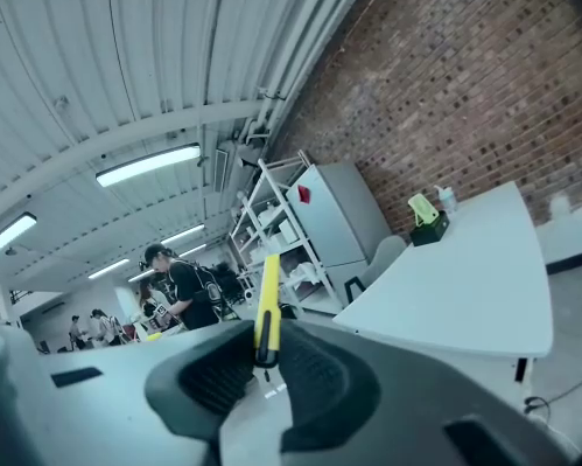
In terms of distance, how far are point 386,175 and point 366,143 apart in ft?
1.16

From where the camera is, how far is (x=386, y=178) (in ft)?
5.00

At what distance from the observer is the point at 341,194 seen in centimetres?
141.1

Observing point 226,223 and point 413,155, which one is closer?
point 413,155

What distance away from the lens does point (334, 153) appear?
1854 mm

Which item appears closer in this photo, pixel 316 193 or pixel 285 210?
pixel 316 193

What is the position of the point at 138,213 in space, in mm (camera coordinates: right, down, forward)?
(-2834, -375, 2593)

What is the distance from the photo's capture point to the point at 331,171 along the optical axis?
1452 millimetres

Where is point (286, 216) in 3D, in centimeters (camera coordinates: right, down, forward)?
(-5.9, -21.2, 230.1)

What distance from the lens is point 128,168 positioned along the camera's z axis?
134.5 centimetres

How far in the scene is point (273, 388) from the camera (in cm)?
123.2

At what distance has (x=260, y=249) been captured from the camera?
2921 millimetres

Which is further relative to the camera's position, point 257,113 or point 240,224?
point 240,224

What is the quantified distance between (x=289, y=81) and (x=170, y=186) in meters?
2.53

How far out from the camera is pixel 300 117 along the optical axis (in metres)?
1.97

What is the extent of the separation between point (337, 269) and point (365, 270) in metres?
0.40

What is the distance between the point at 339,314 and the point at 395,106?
1.57 m
